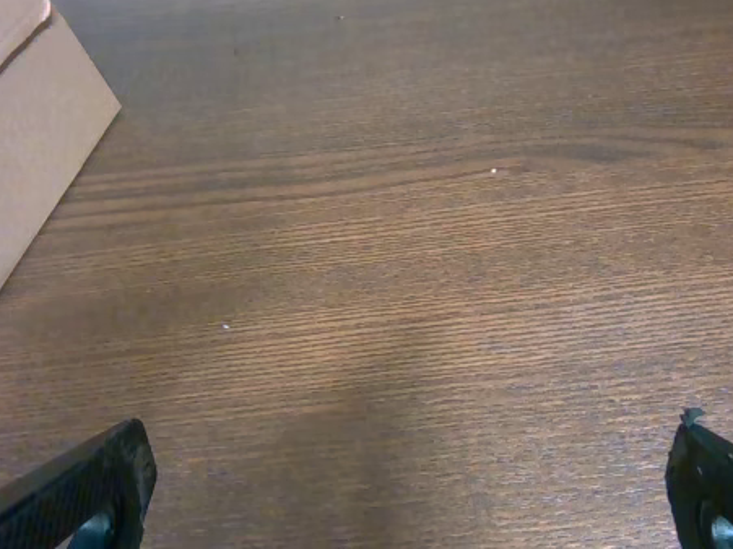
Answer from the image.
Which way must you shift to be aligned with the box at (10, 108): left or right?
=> I'm going with left.
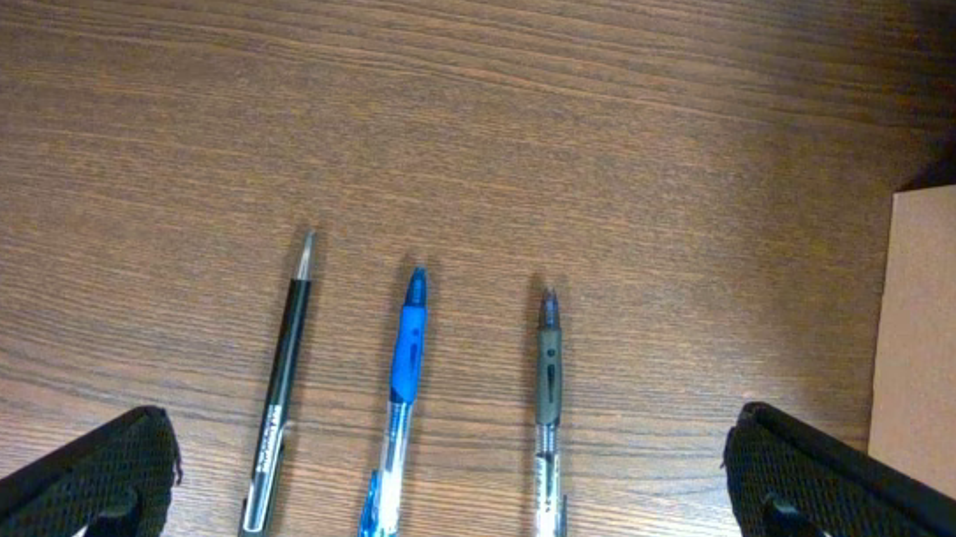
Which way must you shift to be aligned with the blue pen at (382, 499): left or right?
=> I'm going with left.
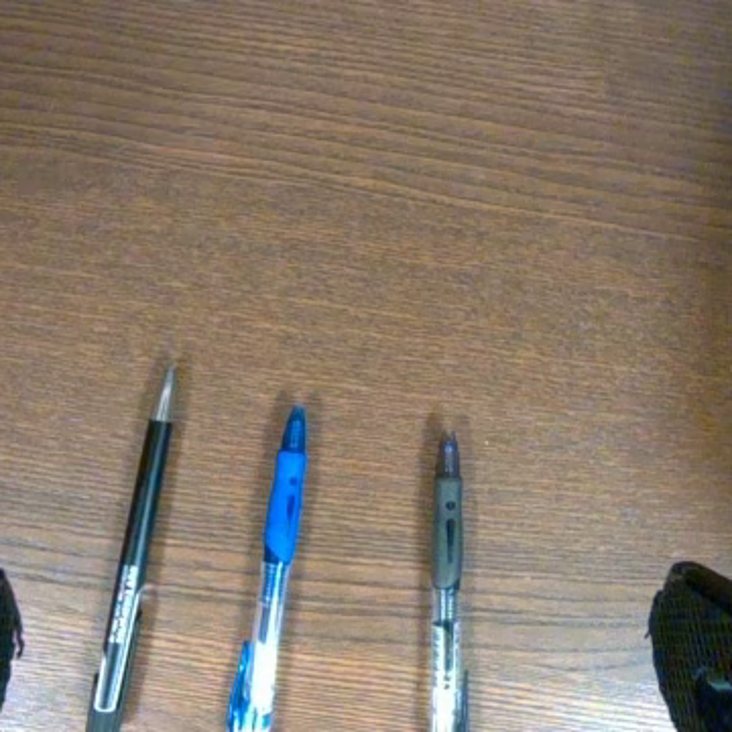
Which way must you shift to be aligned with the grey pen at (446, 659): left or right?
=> I'm going with right.
